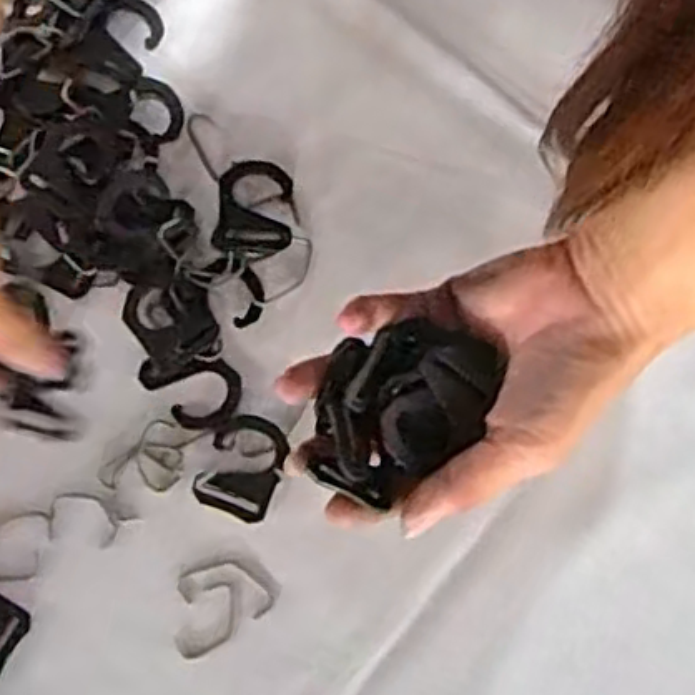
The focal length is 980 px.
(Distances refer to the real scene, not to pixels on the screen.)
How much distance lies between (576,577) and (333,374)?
0.499 ft

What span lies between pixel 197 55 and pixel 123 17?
0.04 meters

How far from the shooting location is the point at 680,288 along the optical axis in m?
0.35

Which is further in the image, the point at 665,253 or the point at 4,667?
the point at 4,667

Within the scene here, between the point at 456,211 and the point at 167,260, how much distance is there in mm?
135

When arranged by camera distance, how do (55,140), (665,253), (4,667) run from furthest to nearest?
(55,140) > (4,667) > (665,253)

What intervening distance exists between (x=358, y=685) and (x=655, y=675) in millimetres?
126

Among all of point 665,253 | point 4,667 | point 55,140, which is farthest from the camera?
point 55,140

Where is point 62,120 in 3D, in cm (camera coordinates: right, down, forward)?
(-13.6, -10.8, 45.5)

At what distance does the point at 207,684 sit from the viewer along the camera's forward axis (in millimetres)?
413

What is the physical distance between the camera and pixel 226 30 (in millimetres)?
480

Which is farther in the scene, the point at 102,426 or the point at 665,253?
the point at 102,426

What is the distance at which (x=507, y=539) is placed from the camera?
43.4 cm

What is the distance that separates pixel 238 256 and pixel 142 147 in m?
0.07

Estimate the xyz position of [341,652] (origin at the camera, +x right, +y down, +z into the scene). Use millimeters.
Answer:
(-3, 130, 421)

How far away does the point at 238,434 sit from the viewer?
1.425 ft

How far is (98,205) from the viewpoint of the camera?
17.73 inches

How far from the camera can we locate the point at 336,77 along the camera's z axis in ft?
1.56

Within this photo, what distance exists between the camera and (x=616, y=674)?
42.7 cm

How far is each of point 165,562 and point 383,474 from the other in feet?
0.40

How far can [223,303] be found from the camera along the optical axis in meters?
0.45

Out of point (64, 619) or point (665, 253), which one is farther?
point (64, 619)

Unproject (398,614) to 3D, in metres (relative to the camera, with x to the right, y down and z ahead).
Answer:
(0.021, 0.115, 0.426)
